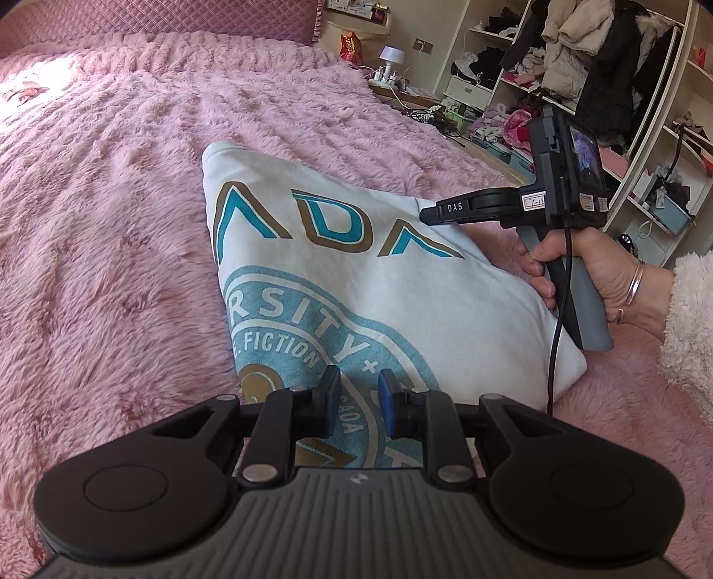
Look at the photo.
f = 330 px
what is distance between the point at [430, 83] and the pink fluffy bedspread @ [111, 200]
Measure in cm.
Close to 266 cm.
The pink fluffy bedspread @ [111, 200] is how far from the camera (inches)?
Maybe 9 in.
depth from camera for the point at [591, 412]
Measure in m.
That's 0.19 m.
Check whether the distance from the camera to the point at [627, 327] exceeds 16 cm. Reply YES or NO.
YES
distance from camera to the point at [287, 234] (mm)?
219 mm from the camera.
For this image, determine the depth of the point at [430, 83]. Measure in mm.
I'd say 2188 mm.
